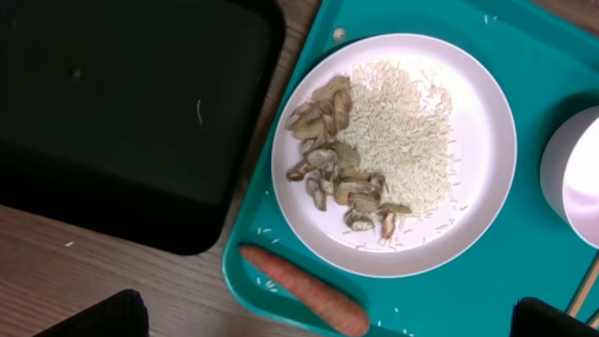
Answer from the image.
The 3D distance between the surface at 336,70 and the surface at 11,156 comes to 24.7 cm.
The surface at 327,305 sits 30.4 cm from the camera.
The depth at the surface at 436,120 is 29.0 cm.
The estimated depth of the surface at 396,121 from the camera is 28.5 cm.
From the look of it, the surface at 11,156 is 29.6 cm from the camera.
The estimated depth of the surface at 32,63 from the camera is 28.1 cm.
The picture puts the surface at 499,68 at a depth of 28.7 cm.
The surface at 336,70 is at a depth of 28.0 cm.
